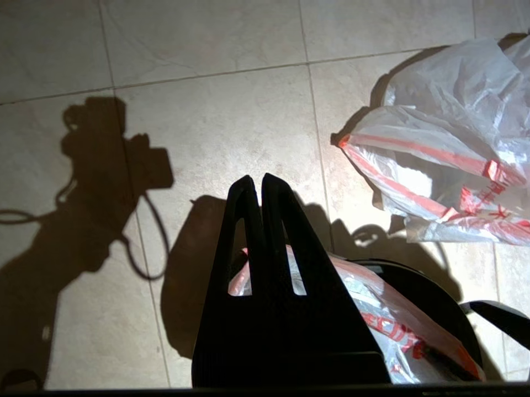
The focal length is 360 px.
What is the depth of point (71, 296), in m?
0.551
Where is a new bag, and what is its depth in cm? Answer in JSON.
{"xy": [480, 143], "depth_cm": 42.2}
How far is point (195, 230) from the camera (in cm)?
57.0
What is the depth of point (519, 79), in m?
0.476
